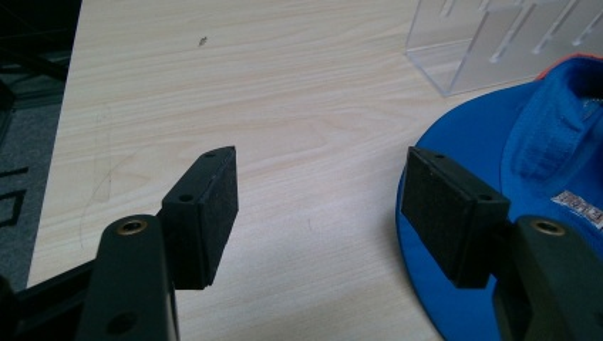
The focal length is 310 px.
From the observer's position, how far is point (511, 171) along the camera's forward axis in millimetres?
177

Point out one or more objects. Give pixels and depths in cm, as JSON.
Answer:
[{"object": "rack", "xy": [491, 43], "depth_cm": 20.7}, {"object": "blue cap", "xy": [470, 134], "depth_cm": 16.7}]

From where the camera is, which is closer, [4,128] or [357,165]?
[357,165]

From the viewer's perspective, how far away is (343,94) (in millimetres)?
240

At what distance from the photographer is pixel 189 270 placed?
0.079 m

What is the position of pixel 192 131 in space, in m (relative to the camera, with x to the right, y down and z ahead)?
(-0.075, -0.027, 0.213)

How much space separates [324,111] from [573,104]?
0.489 feet

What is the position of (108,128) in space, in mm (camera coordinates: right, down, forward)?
(-134, -29, 213)

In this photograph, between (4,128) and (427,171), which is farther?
(4,128)

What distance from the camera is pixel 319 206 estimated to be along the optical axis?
0.589 ft

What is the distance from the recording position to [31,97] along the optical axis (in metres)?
1.244

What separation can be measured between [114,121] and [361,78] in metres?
0.189

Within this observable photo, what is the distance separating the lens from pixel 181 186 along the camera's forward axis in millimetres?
83

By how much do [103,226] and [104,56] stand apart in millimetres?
172

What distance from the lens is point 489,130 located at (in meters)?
0.172

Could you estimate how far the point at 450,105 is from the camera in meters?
0.235

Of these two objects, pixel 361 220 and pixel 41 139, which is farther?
pixel 41 139

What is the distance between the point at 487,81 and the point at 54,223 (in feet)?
1.010
